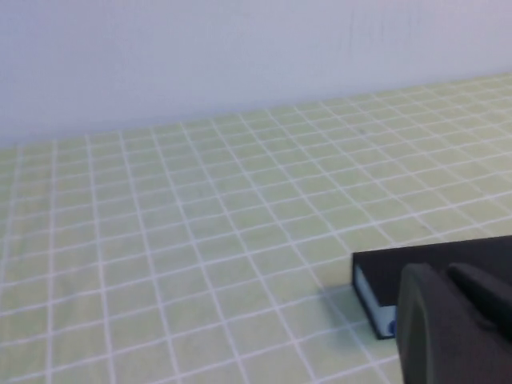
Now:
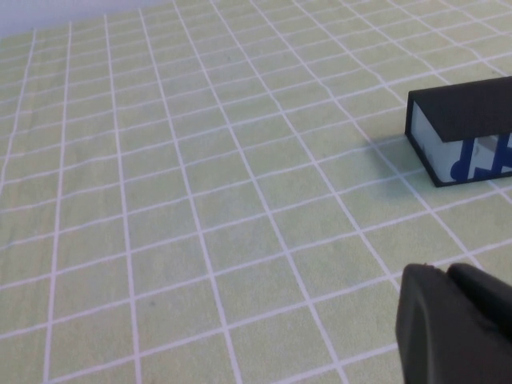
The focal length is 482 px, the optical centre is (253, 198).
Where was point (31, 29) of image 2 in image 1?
[15, 143]
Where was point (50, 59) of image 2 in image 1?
[35, 180]
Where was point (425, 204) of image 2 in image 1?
[369, 356]
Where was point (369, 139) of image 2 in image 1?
[321, 286]
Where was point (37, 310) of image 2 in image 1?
out of view
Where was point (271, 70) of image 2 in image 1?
[239, 209]
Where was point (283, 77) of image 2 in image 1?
[249, 216]
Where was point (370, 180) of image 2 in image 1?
[322, 328]
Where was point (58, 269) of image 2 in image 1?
out of view
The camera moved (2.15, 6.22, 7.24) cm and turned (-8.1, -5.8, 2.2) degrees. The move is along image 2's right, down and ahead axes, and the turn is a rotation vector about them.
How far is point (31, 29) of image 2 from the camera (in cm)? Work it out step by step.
In image 1: (15, 143)
Lens distortion: small
Corrected for the turn = (15, 143) rotated by (8.1, 5.8, -2.2) degrees = (65, 85)
Shift in y = 85 - 29 = 56 px
Pixels from centre = 85 - 198 = -113 px
Depth = (focal length * move down - pixels from centre * move ahead) / shift = (482 * 6.22 - (-113) * 7.24) / 56 = (2998.04 - (-818.12)) / 56 = 3816.16 / 56 = 68.1 cm
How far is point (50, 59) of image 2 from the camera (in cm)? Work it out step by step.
In image 1: (35, 180)
Lens distortion: small
Corrected for the turn = (35, 180) rotated by (8.1, 5.8, -2.2) degrees = (87, 120)
Shift in y = 120 - 59 = 61 px
Pixels from centre = 120 - 198 = -78 px
Depth = (focal length * move down - pixels from centre * move ahead) / shift = (482 * 6.22 - (-78) * 7.24) / 61 = (2998.04 - (-564.72)) / 61 = 3562.76 / 61 = 58.4 cm
